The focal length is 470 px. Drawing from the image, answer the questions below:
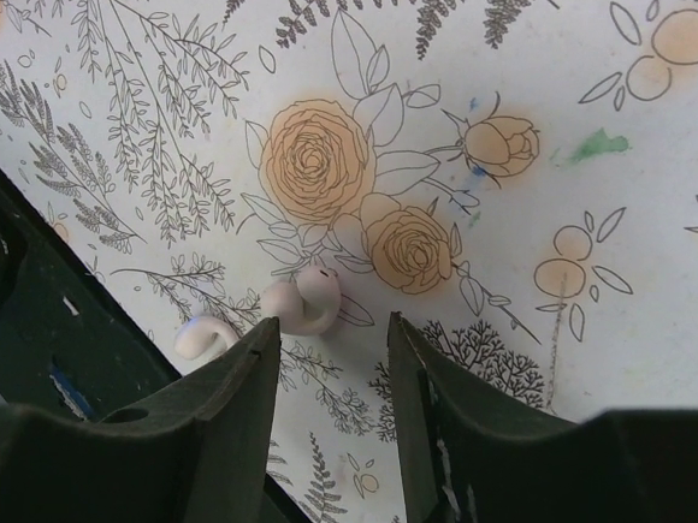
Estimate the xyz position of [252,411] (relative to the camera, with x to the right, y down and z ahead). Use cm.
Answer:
(-2.1, 3.2, 10.0)

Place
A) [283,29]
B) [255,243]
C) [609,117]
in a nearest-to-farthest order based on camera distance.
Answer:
[609,117] < [283,29] < [255,243]

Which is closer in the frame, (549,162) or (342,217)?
(549,162)

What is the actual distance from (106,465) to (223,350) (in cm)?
14.2

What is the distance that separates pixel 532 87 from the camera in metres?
0.120

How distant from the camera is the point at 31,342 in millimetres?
251

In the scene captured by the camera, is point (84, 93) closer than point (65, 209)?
Yes

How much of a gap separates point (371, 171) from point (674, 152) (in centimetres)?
7.7

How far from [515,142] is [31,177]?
0.210 m

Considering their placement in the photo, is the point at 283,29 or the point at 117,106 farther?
the point at 117,106

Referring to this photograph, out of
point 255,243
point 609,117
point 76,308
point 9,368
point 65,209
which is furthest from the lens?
point 9,368

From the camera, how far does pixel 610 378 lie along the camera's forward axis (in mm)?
129

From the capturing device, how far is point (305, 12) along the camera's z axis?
5.54 inches

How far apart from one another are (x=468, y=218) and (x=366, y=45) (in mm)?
57

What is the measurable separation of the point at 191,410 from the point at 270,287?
92 millimetres

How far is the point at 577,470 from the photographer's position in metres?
0.039

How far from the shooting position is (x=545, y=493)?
4.5 cm

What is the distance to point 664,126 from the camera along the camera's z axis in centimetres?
11.1

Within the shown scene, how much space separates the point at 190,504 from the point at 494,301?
0.101 m

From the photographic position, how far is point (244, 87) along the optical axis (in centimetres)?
15.5

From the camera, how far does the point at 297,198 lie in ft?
0.515

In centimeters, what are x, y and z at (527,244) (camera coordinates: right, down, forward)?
(4.9, -0.5, 13.0)

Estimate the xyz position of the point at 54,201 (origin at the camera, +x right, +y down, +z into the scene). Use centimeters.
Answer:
(-13.4, -2.7, 21.1)
